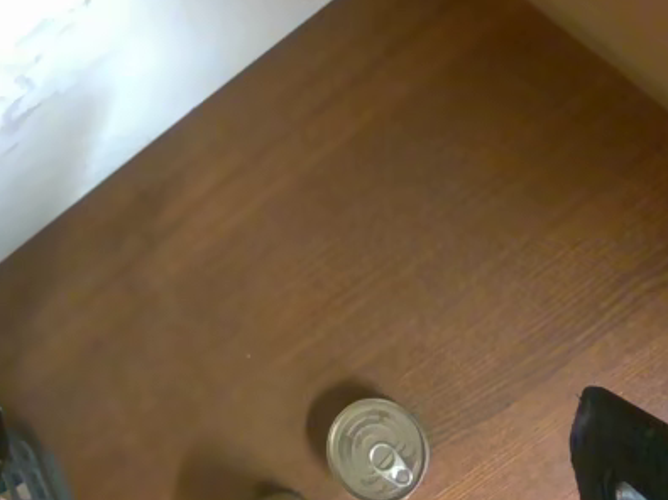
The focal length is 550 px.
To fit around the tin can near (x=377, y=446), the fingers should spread 2.9in.
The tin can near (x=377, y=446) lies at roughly 16.2in from the camera.
